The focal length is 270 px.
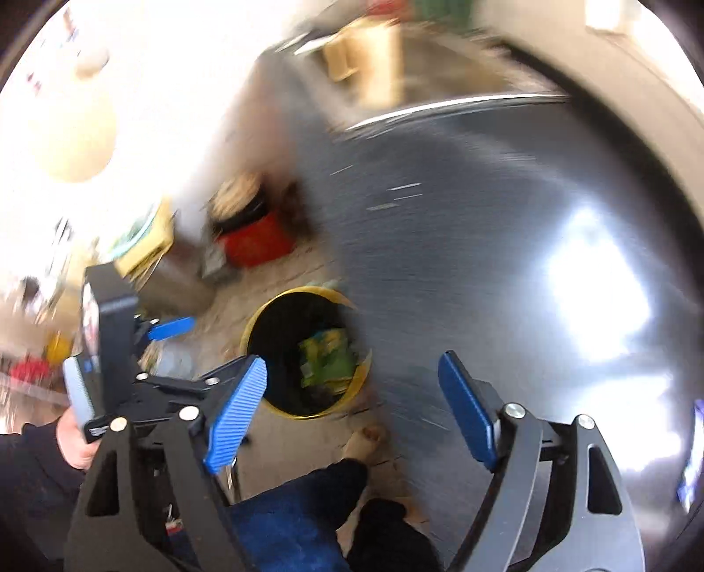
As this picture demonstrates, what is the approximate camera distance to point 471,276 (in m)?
0.20

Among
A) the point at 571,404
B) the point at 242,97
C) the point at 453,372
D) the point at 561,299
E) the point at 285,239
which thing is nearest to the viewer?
the point at 453,372

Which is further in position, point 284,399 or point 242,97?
point 242,97

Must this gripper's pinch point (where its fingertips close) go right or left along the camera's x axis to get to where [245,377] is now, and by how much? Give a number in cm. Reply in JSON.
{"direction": "left", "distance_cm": 4.3}

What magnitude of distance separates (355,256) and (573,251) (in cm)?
20.7

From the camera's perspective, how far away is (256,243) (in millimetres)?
1005

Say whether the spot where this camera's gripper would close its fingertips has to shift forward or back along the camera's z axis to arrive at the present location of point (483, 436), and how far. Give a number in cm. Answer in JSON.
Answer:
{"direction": "back", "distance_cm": 6.1}

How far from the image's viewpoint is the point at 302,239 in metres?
1.18

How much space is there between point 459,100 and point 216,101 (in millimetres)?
818

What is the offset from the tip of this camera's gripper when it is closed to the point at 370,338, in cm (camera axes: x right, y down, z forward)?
(1.2, 0.1, 7.0)

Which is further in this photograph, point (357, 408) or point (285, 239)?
point (285, 239)

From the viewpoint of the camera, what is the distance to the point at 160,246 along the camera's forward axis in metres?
0.76

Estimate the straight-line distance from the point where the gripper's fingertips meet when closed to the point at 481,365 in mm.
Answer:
104

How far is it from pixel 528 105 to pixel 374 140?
0.861ft

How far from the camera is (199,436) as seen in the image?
0.216ft

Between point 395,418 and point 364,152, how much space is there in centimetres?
26.3

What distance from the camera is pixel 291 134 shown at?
31.7 cm

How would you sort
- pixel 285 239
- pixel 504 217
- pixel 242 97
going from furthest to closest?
pixel 285 239 → pixel 242 97 → pixel 504 217

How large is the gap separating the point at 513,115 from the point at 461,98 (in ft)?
0.25

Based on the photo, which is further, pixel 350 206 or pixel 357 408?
pixel 357 408

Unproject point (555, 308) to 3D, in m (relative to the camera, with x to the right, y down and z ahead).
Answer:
(0.166, 0.016, 0.176)

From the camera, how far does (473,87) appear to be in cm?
40.3

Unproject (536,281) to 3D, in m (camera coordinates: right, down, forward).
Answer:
(0.153, -0.006, 0.187)

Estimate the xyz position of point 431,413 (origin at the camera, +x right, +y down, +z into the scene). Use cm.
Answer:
(5.5, 8.8, 17.0)

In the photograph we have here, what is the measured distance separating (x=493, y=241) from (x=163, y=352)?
1.09m

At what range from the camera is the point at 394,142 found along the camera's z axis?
0.27 m

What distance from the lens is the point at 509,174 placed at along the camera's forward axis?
0.757 feet
